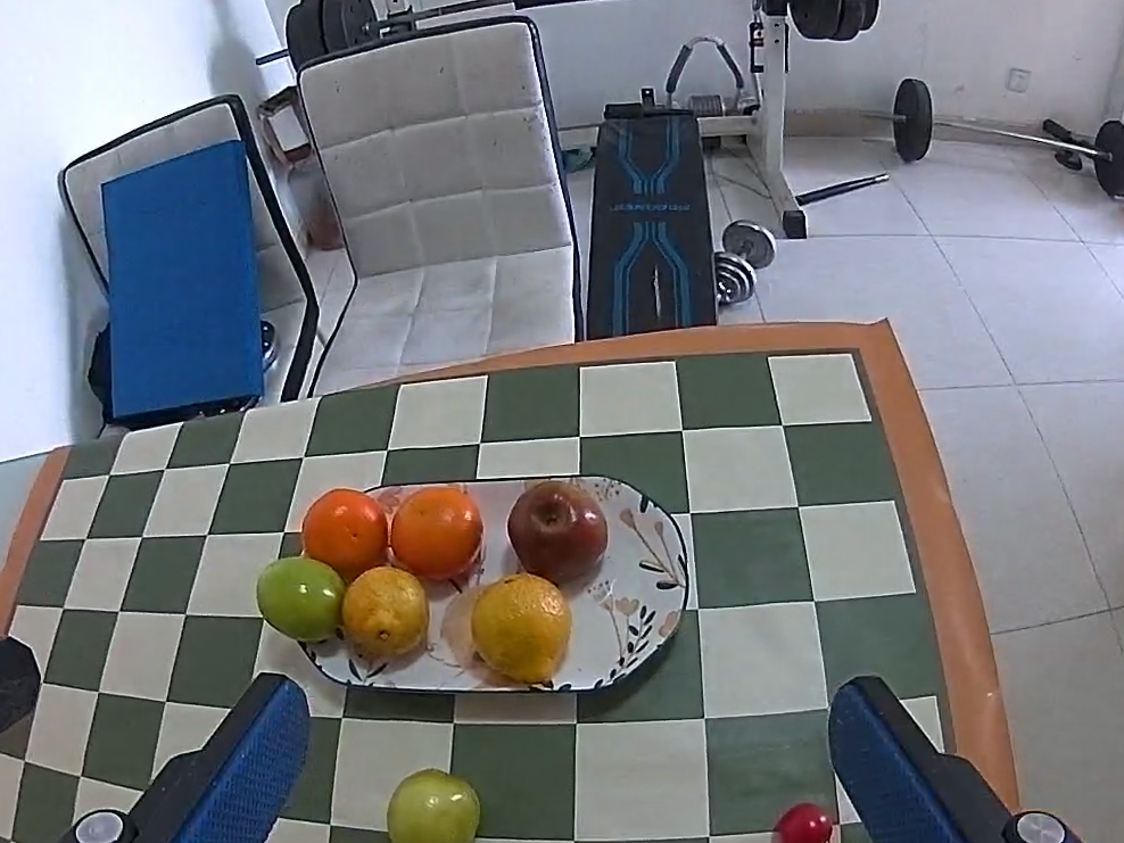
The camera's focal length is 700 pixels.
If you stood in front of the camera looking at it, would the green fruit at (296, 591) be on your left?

no

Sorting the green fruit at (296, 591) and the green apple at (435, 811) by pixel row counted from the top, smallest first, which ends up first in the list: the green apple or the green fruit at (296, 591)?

the green fruit

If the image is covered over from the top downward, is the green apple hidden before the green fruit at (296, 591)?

no

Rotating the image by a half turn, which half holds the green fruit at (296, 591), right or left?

right

